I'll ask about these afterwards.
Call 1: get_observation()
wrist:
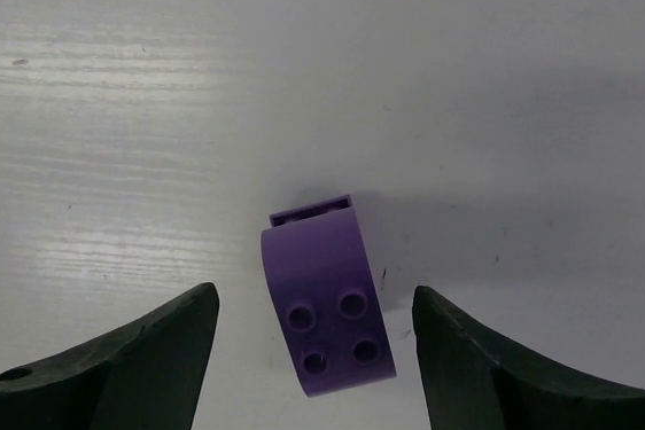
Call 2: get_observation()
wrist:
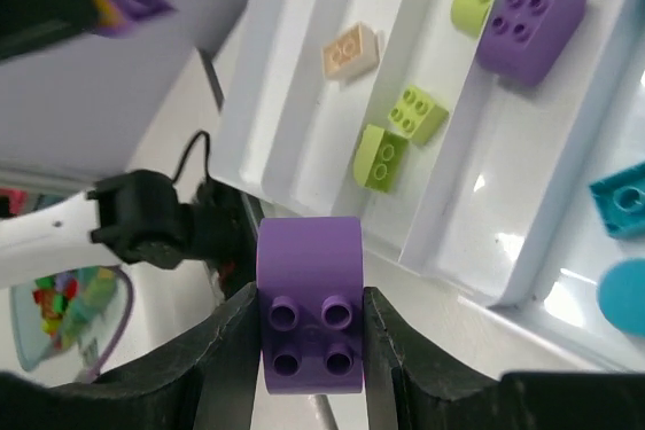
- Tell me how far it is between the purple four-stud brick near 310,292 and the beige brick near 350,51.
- approximately 313 millimeters
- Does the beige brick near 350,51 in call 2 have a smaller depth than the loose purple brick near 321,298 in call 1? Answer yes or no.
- no
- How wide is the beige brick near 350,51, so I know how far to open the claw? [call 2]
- approximately 56 millimeters
